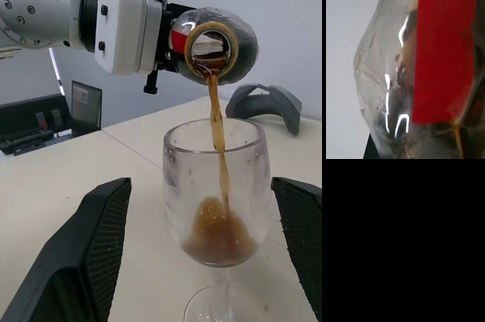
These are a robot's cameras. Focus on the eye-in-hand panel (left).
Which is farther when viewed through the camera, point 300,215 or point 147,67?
point 147,67

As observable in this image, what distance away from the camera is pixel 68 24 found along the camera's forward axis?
0.206 m

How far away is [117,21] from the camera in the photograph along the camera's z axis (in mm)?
166

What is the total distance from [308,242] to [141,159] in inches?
18.44

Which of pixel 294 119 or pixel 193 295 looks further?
pixel 294 119

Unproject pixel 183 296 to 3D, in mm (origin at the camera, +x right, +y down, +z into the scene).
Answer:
(22, 131, 253)

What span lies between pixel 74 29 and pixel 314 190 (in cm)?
20.6

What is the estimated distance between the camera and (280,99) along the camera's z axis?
52.4cm

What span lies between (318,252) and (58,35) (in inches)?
9.00

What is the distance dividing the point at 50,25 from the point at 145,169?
0.316 metres

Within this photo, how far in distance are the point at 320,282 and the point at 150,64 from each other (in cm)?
16.4

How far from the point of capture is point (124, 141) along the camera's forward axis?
63.5 cm

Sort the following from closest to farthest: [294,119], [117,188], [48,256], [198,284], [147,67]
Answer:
1. [48,256]
2. [117,188]
3. [147,67]
4. [198,284]
5. [294,119]

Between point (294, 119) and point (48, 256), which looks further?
point (294, 119)

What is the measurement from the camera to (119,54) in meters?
0.178

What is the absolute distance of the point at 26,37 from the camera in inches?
8.57

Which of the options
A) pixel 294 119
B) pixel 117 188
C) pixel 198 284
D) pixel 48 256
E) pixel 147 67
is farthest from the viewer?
pixel 294 119

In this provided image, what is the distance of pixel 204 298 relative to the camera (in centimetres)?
24.9

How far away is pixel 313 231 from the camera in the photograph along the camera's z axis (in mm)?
72

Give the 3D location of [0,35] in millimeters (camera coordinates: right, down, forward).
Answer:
(-127, -100, 214)

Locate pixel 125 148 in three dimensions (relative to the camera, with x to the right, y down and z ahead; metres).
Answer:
(-0.079, -0.027, 0.597)

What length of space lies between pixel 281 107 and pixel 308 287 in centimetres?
51.0

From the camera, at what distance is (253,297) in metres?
0.242
